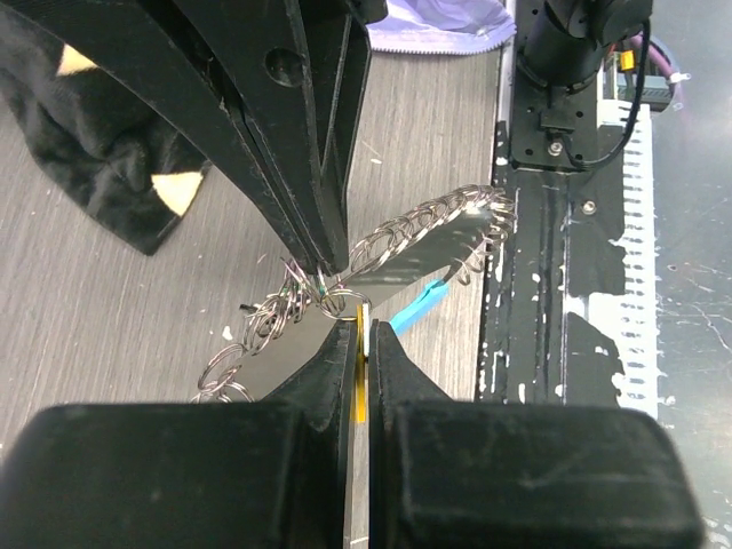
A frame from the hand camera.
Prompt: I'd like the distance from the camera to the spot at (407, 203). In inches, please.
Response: About 14.5in.

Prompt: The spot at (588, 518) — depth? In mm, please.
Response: About 29mm.

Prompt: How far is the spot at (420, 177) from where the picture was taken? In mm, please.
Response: About 373mm.

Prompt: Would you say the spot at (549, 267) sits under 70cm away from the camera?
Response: Yep.

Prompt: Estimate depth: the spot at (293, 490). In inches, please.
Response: About 1.5in.

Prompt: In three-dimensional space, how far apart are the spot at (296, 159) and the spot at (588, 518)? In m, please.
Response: About 0.103m.

